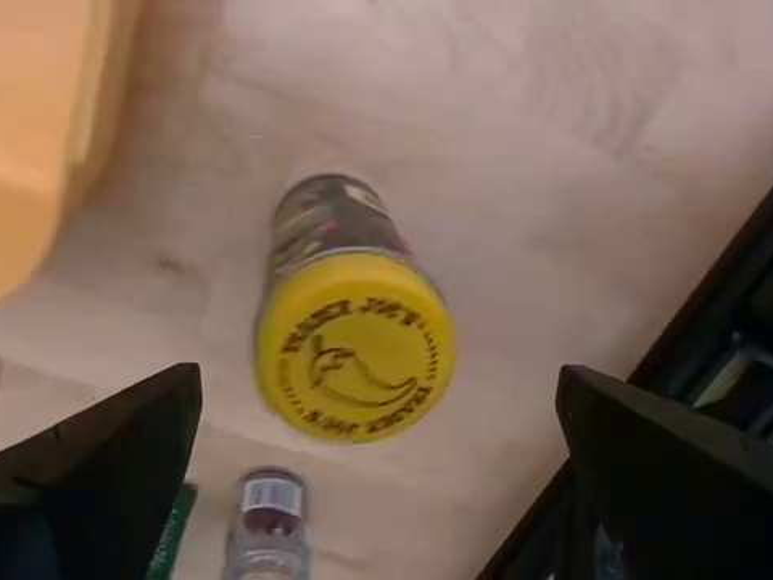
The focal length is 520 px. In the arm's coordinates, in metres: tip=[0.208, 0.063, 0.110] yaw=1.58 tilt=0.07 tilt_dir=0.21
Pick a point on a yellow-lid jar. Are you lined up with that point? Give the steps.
Yellow-lid jar: pixel (353, 329)
Where the gripper would land: (375, 348)
Error right in the picture ≈ -0.005 m
Error up in the picture ≈ 0.005 m
Picture right, in the arm's axes = (cos(yaw), sin(yaw)) = (cos(1.58), sin(1.58)) = (-0.009, 1.000)
Picture up, in the arm's axes = (-sin(yaw), cos(yaw)) = (-1.000, -0.009)
Move = error right × picture right + error up × picture up = -0.005 × (-0.009, 1.000) + 0.005 × (-1.000, -0.009) = (-0.005, -0.005) m
Target = tip + move = (0.208, 0.063) + (-0.005, -0.005) = (0.203, 0.058) m
Length of the move = √((-0.005)² + (-0.005)²) = 0.007 m
Lined up (within 0.02 m)? 0.007 < 0.02, so yes
